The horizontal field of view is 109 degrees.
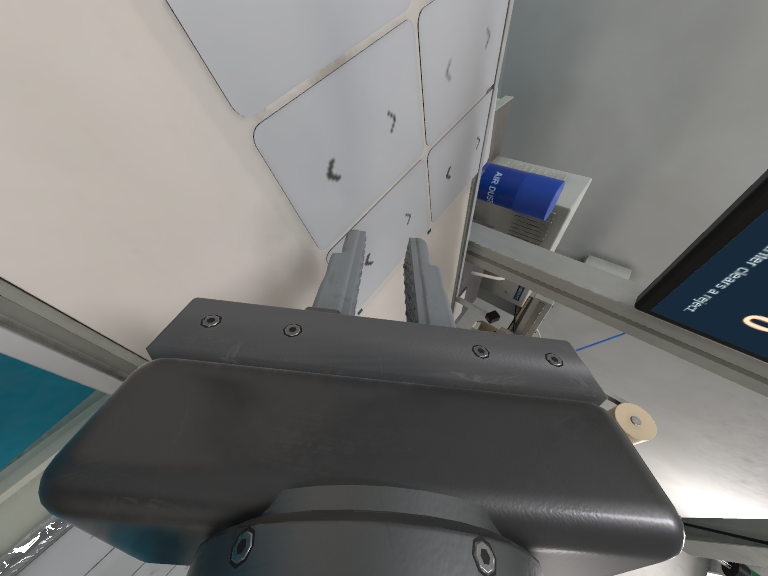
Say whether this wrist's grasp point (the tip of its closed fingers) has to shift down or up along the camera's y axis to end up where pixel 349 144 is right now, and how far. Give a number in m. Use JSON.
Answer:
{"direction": "up", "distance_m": 0.063}

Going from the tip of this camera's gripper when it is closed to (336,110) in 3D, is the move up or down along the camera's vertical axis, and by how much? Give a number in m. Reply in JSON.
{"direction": "up", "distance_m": 0.073}

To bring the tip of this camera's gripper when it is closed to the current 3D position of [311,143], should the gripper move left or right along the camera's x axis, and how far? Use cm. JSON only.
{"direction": "left", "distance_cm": 3.9}

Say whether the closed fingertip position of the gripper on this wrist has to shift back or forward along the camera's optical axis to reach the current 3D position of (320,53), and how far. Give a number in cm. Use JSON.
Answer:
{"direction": "back", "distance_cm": 3.5}

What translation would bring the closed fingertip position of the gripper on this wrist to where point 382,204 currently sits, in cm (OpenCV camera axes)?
(-0.2, -4.3, 5.3)

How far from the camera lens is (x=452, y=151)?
262 mm

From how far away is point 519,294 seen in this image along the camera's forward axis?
2.750 ft

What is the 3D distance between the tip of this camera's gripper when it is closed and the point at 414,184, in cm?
10.4

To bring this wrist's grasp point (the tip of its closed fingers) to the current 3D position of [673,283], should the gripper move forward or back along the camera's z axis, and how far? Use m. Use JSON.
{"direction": "forward", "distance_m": 0.128}

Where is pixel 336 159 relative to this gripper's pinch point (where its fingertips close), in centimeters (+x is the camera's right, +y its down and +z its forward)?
(-2.9, -5.3, -0.1)

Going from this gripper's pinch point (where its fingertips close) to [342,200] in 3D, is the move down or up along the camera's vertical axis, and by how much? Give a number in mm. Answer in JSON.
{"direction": "up", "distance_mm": 35}

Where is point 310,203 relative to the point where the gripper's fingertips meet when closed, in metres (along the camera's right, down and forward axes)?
(-0.045, -0.027, 0.000)

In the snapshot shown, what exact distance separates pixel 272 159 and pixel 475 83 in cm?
20.7

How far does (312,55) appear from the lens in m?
0.125

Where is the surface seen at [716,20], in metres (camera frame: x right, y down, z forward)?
(0.779, -0.627, 0.638)

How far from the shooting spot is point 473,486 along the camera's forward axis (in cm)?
4.7

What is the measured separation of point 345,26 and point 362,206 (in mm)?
95

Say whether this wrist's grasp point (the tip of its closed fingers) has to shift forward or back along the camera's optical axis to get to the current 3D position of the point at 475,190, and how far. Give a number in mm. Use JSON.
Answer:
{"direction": "forward", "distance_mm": 187}

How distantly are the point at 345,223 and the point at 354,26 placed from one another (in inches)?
4.03

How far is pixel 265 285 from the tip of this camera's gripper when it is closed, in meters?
0.076
